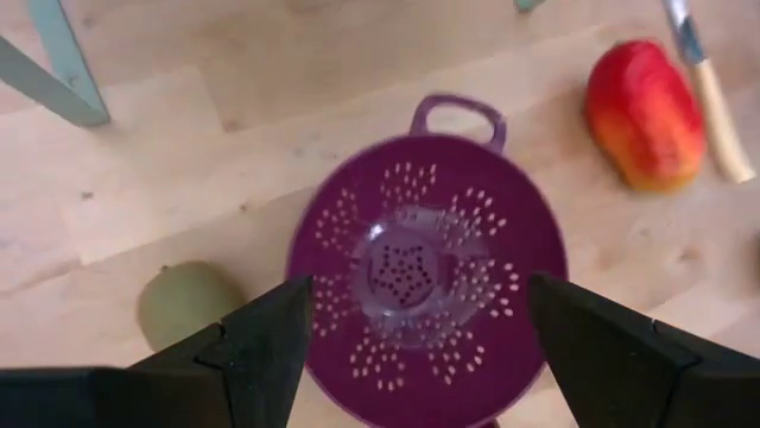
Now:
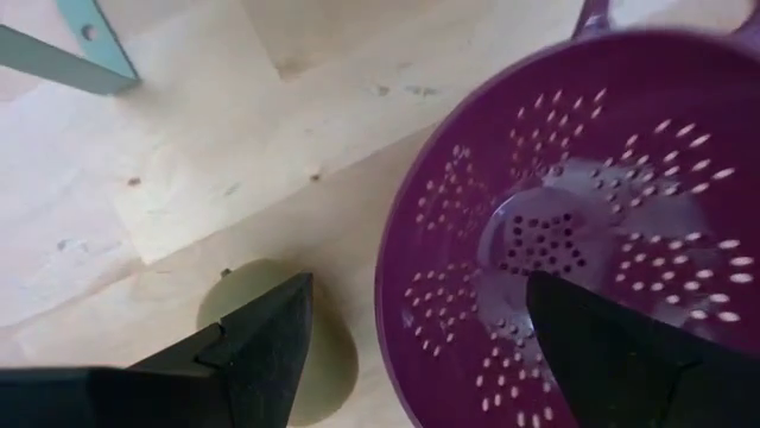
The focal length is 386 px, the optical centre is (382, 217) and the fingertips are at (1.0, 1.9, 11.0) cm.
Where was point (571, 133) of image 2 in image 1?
[420, 191]
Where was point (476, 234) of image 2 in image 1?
[358, 256]
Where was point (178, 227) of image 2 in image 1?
[120, 236]
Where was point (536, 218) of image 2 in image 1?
[398, 247]
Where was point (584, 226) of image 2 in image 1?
[430, 255]
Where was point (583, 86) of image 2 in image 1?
[423, 162]
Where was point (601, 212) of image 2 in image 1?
[441, 246]
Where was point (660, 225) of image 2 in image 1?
[473, 255]
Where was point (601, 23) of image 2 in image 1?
[423, 128]
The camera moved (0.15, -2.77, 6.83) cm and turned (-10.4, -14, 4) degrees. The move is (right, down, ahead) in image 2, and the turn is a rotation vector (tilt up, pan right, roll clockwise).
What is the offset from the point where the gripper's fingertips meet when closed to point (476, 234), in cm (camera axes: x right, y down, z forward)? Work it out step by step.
Match in image 1: (358, 256)
Lens distortion: small
Without the rotation = (358, 256) rotated by (10.4, 14, -4) degrees = (454, 184)
Shift in y = 184 - 234 = -50 px
Pixels from centre = 184 - 217 = -33 px
Depth = (focal length * move down - pixels from centre * move ahead) / shift = (386 * (-2.77) - (-33) * 6.83) / (-50) = (-1069.22 - (-225.39)) / (-50) = -843.83 / (-50) = 16.9 cm
Right of the camera = (x - centre x) * depth / focal length = (476 - 382) * 16.9 / 386 = 4.1 cm
Down from the camera = (y - centre y) * depth / focal length = (234 - 217) * 16.9 / 386 = 0.7 cm
Offset = (right, down, depth) - fingertips = (4.1, 0.7, 16.9) - (1.0, 1.9, 11.0) = (3.1, -1.2, 5.9) cm
Would the fingertips close on that exact spot? no
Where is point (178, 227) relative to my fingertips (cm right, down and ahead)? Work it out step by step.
Match in image 1: (120, 236)
Lens distortion: small
Without the rotation = (120, 236) rotated by (10.4, 14, -4) degrees = (239, 180)
Shift in x = 239 - 178 = 61 px
Pixels from centre = 239 - 382 = -143 px
Depth = (focal length * move right - pixels from centre * move ahead) / shift = (386 * 0.15 - (-143) * 6.83) / 61 = (57.9 - (-976.69)) / 61 = 1034.59 / 61 = 17.0 cm
Right of the camera = (x - centre x) * depth / focal length = (178 - 382) * 17.0 / 386 = -9.0 cm
Down from the camera = (y - centre y) * depth / focal length = (227 - 217) * 17.0 / 386 = 0.4 cm
Offset = (right, down, depth) - fingertips = (-9.0, 0.4, 17.0) - (1.0, 1.9, 11.0) = (-10.0, -1.5, 6.0) cm
Would the fingertips close on that exact spot? no
